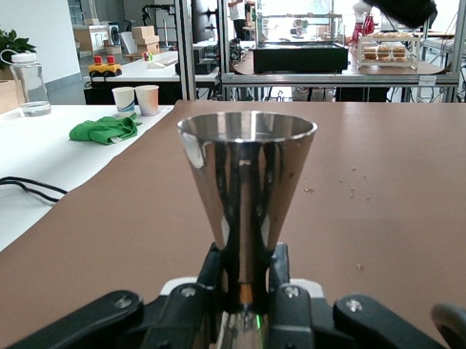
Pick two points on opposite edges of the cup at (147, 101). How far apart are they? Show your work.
Physical span ≈ 9.6 cm
Edges: (147, 85), (147, 115)
Span in pixels = 115 - 85 = 30 px
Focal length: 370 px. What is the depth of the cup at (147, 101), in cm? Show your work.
Distance from the camera = focal length × physical span / span in pixels = 370 × 9.6 / 30 = 118.4 cm
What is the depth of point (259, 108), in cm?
120.5
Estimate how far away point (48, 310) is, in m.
0.39
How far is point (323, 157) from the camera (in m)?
0.80
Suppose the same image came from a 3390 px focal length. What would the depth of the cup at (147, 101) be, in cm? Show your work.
Distance from the camera = focal length × physical span / span in pixels = 3390 × 9.6 / 30 = 1084.8 cm
